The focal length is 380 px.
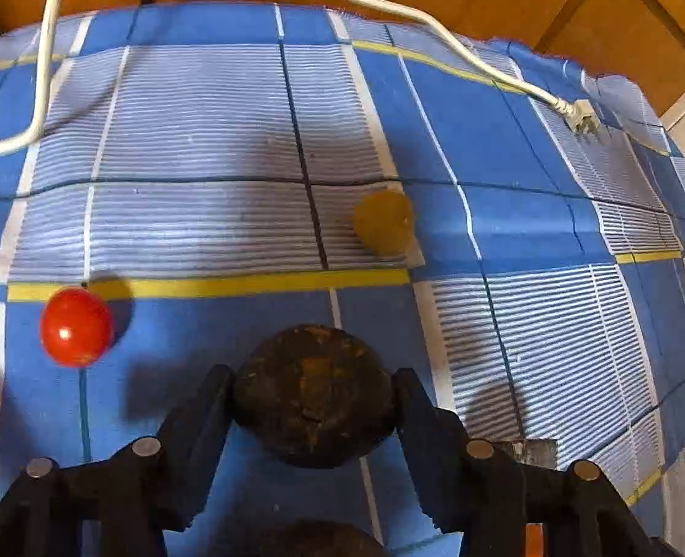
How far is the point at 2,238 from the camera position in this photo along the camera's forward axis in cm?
10.5

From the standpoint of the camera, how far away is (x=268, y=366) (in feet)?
0.34

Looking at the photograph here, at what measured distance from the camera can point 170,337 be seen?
0.12 meters

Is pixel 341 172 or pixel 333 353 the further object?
pixel 341 172

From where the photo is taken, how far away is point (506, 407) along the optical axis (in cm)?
14.9

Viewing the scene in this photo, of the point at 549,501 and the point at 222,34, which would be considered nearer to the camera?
the point at 549,501

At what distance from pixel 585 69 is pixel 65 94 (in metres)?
0.53

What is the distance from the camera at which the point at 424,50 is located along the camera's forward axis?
9.14 inches

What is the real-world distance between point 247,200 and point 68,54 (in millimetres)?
160

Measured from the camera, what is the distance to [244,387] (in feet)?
0.34

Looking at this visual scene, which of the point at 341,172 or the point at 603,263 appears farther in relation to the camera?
the point at 603,263

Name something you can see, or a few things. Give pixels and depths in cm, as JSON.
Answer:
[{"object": "yellow-brown fruit", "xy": [384, 221], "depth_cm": 14.5}, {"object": "plug", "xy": [582, 116], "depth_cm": 25.5}, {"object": "red tomato", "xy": [77, 327], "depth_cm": 9.2}, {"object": "blue checked cloth", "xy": [217, 124], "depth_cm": 15.9}, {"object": "dark brown wrinkled fruit", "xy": [312, 394], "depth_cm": 10.0}]

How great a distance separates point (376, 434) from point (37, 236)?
0.468 ft

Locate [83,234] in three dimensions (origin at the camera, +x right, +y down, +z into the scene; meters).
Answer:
(-0.098, -0.017, 0.119)

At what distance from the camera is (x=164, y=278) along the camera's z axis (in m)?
0.12

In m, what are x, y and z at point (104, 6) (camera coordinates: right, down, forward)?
(-0.173, -0.206, 0.185)

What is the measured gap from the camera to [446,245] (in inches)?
6.70

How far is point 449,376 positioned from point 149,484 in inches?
4.64
